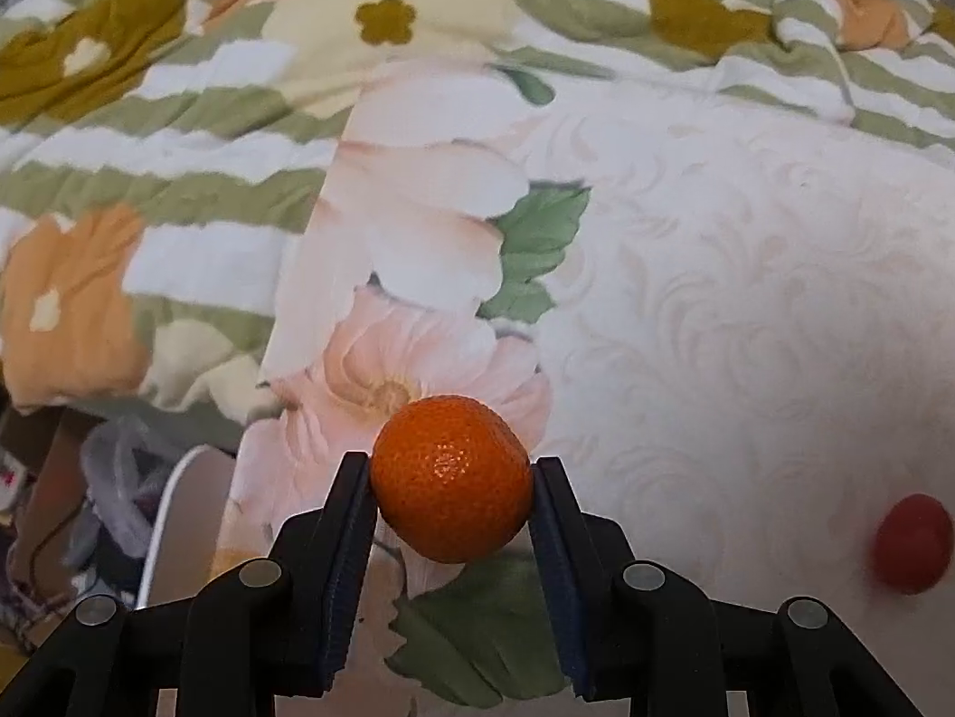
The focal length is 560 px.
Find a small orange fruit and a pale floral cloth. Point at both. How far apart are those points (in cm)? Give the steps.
Small orange fruit: pixel (449, 467), depth ≈ 10.1 cm
Pale floral cloth: pixel (756, 324), depth ≈ 17.9 cm
Difference across the image ≈ 11.2 cm
Depth difference = 17.9 − 10.1 = 7.8 cm
Distance = √(difference across the image² + depth difference²) = √(11.2² + 7.8²) = 13.6 cm
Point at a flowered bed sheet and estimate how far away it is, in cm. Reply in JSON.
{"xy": [83, 209], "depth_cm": 48.1}
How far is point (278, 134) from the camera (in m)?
0.506
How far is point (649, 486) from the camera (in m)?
0.156
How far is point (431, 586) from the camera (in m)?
0.147
